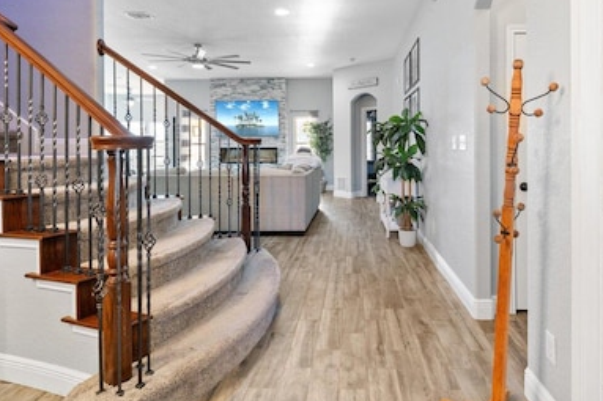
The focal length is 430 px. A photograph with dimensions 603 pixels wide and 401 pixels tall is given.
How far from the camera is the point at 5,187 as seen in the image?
253cm

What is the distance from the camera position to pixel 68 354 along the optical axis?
233cm

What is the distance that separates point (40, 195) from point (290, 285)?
205cm

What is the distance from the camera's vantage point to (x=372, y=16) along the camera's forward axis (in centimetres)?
552

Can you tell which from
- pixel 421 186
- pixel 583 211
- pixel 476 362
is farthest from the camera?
pixel 421 186

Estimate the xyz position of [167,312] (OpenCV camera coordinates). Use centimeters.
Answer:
(-64, 53, 229)

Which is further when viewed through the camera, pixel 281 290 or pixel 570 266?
pixel 281 290

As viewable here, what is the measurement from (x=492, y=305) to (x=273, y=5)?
4.25 m

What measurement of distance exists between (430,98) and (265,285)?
259cm

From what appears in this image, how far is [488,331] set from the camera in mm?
2828

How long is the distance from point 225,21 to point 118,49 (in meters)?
2.78

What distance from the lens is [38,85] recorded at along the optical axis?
147 inches

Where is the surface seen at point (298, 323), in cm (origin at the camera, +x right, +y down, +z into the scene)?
(0, 82, 309)

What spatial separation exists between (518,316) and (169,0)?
5045 mm

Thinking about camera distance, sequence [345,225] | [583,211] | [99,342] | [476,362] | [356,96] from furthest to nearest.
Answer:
[356,96]
[345,225]
[476,362]
[99,342]
[583,211]

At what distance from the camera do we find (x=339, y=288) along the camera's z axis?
3751mm

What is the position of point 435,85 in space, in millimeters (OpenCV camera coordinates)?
(1352, -1156, 4103)

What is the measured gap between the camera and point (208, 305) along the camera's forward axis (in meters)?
2.68

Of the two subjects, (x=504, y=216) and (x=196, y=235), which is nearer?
(x=504, y=216)

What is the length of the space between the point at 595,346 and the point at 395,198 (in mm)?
3612

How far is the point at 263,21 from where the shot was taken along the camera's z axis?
598 centimetres

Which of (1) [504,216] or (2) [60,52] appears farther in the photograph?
(2) [60,52]

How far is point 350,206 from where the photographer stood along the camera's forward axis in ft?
27.7
